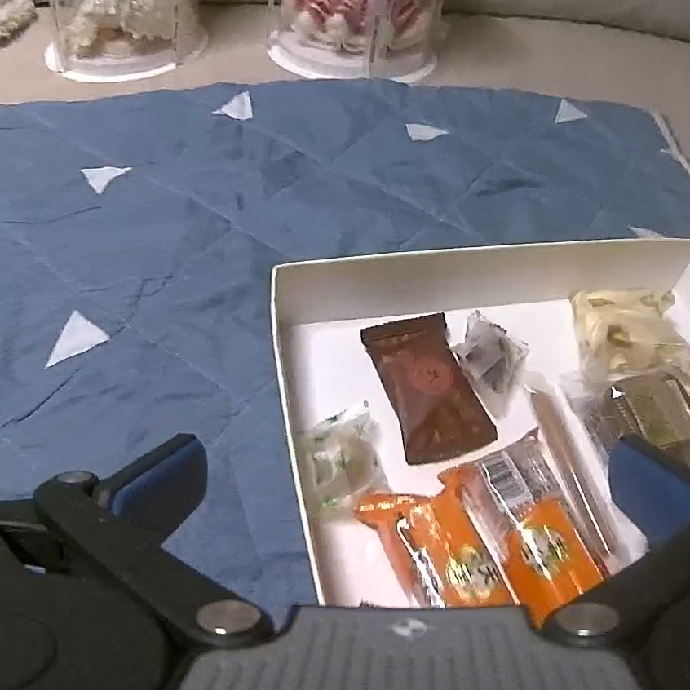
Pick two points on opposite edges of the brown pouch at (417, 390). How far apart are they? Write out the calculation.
Physical span ≈ 4.8 cm
Opposite edges: (389, 401), (464, 373)
Span in pixels = √((464 - 389)² + (401 - 373)²) = 80 px
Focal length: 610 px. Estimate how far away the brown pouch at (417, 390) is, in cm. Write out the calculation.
Distance = focal length · physical span / span in pixels = 610 · 4.8 / 80 = 36.6 cm
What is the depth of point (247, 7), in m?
0.74
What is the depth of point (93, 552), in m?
0.07
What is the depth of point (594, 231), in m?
0.50
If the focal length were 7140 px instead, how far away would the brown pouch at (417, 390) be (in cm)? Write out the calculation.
Distance = focal length · physical span / span in pixels = 7140 · 4.8 / 80 = 428.4 cm
